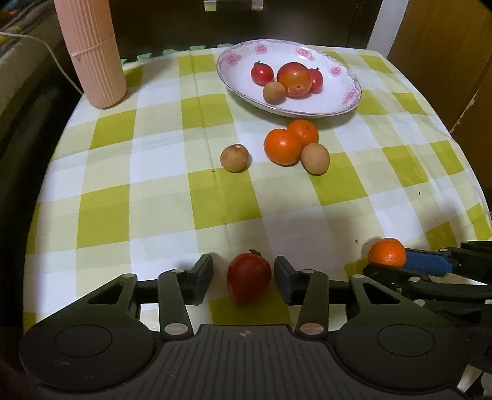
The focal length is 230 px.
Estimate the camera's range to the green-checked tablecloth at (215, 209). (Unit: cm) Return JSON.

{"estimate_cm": 18.7}

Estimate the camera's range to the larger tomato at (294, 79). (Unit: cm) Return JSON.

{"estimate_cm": 22.5}

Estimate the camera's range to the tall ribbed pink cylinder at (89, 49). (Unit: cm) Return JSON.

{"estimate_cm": 15.5}

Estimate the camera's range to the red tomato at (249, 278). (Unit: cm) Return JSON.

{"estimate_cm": 13.6}

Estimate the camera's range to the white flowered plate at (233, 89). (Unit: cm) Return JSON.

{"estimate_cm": 20.9}

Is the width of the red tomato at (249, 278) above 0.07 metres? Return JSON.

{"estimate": false}

